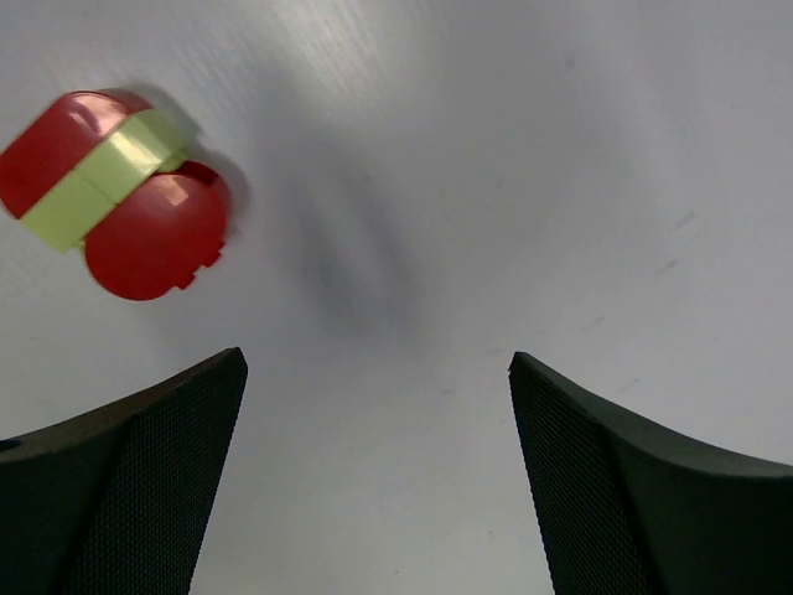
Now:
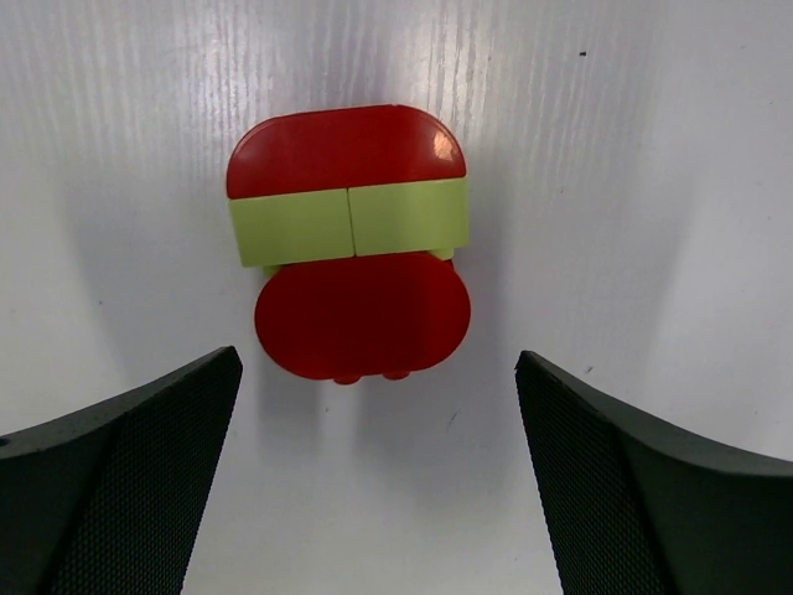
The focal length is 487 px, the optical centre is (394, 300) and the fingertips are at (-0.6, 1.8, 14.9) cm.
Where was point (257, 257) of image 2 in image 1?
[65, 243]
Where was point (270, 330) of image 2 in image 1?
[114, 282]
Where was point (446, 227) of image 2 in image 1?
[158, 146]
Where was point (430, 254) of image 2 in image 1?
[161, 173]
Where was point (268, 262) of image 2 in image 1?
[74, 240]
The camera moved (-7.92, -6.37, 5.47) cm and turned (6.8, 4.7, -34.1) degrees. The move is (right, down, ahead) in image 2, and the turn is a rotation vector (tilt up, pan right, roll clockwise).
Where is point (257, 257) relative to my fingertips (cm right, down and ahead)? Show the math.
In image 1: (65, 243)
Lens distortion: small
Without the rotation = (65, 243) rotated by (-6.8, -4.7, 34.1) degrees = (93, 106)
Disparity in x = 93 - 257 = -164 px
Pixels from centre = 93 - 394 = -301 px
Depth = (focal length * move right - pixels from centre * move ahead) / disparity = (487 * (-7.92) - (-301) * 5.47) / (-164) = (-3857.04 - (-1646.47)) / (-164) = -2210.57 / (-164) = 13.5 cm
Right of the camera = (x - centre x) * depth / focal length = (257 - 394) * 13.5 / 487 = -3.8 cm
Down from the camera = (y - centre y) * depth / focal length = (257 - 300) * 13.5 / 487 = -1.2 cm
Offset = (right, down, depth) - fingertips = (-3.8, -1.2, 13.5) - (-0.6, 1.8, 14.9) = (-3.2, -3.0, -1.4) cm
Would the fingertips close on that exact spot? no
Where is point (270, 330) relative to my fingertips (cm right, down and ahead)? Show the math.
In image 1: (114, 282)
Lens distortion: small
Without the rotation = (114, 282) rotated by (-6.8, -4.7, 34.1) degrees = (110, 166)
Disparity in y = 166 - 330 = -164 px
Pixels from centre = 166 - 300 = -134 px
Depth = (focal length * move down - pixels from centre * move ahead) / disparity = (487 * (-6.37) - (-134) * 5.47) / (-164) = (-3102.19 - (-732.98)) / (-164) = -2369.21 / (-164) = 14.4 cm
Right of the camera = (x - centre x) * depth / focal length = (270 - 394) * 14.4 / 487 = -3.7 cm
Down from the camera = (y - centre y) * depth / focal length = (330 - 300) * 14.4 / 487 = 0.9 cm
Offset = (right, down, depth) - fingertips = (-3.7, 0.9, 14.4) - (-0.6, 1.8, 14.9) = (-3.1, -0.9, -0.5) cm
Would the fingertips close on that exact spot? maybe
